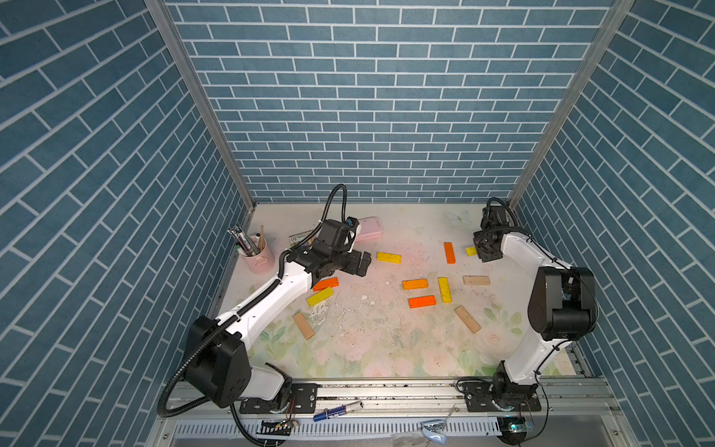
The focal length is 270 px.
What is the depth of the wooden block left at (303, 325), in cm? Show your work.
Edge pixels: (295, 313), (311, 337)
Actual size: about 9.4 cm
Apparent size = sqrt((311 - 295)^2 + (337 - 313)^2) = 29 px
Distance from the camera = focal length * actual size / apparent size = 270 * 9.4 / 29 = 87.5 cm
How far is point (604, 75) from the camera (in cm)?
78.3
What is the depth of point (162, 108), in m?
0.741
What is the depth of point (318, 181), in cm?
118.8
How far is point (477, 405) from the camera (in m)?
0.742
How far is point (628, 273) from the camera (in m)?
0.708
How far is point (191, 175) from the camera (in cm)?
86.2
